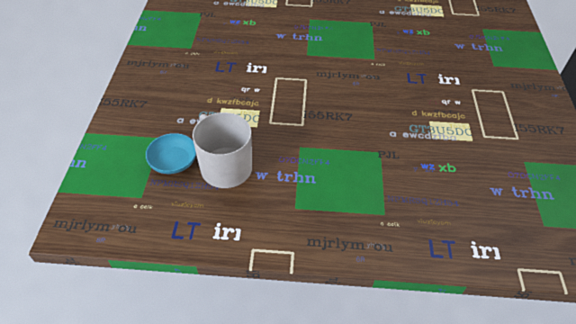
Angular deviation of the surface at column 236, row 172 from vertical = 2°
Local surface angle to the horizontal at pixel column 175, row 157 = 0°
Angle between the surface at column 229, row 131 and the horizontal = 89°
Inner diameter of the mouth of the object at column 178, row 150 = 3.2 inches
